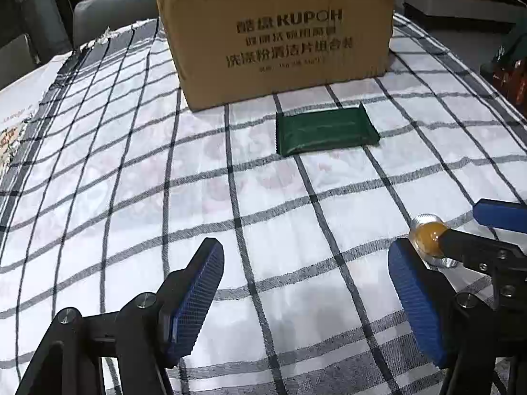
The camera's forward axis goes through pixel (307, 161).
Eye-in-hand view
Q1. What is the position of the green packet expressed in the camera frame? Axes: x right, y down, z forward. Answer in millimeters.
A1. (38, -36, 264)

